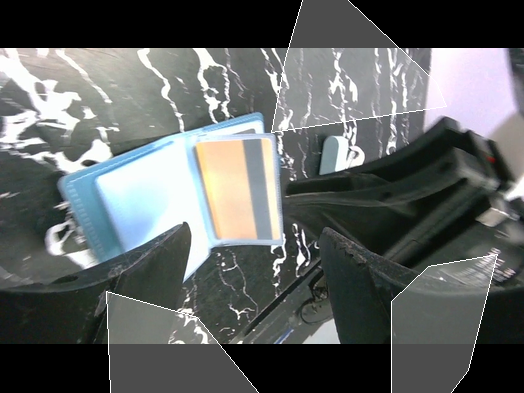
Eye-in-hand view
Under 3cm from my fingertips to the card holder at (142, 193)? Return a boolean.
False
